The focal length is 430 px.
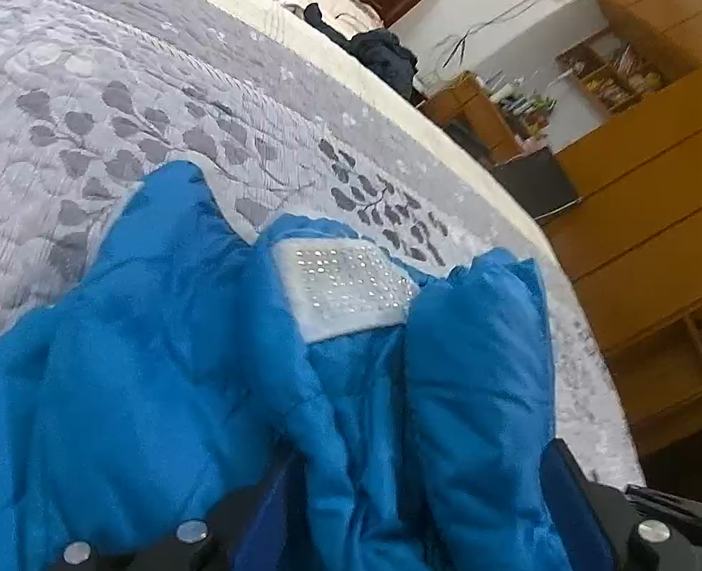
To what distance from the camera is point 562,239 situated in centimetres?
179.4

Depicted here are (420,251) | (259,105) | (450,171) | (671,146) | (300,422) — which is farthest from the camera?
(671,146)

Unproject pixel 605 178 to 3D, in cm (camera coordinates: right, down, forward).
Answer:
(116.2, -54.6, 170.9)

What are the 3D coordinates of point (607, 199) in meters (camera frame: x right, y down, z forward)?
(1.141, -0.433, 1.674)

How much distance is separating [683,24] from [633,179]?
4.026 feet

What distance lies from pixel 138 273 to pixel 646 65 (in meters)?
3.140

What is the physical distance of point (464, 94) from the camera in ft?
8.647

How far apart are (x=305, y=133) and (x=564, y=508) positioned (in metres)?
0.361

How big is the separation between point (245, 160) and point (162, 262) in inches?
6.72

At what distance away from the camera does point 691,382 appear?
1356mm

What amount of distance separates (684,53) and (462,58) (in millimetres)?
1507

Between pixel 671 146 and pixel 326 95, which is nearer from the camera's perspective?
pixel 326 95

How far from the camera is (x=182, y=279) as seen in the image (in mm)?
146

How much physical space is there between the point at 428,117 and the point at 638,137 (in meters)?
1.491

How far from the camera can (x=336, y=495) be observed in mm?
107

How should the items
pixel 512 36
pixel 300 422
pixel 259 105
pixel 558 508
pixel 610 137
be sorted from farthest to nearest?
pixel 512 36, pixel 610 137, pixel 259 105, pixel 300 422, pixel 558 508

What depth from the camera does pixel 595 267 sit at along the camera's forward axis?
163.4cm

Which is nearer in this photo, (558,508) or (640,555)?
(640,555)

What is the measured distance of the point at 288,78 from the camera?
41.3 cm

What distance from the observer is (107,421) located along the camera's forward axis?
0.103m

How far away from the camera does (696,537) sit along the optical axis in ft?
0.529

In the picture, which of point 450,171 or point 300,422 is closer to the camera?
point 300,422

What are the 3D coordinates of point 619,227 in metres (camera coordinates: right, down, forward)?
(1.154, -0.291, 1.596)
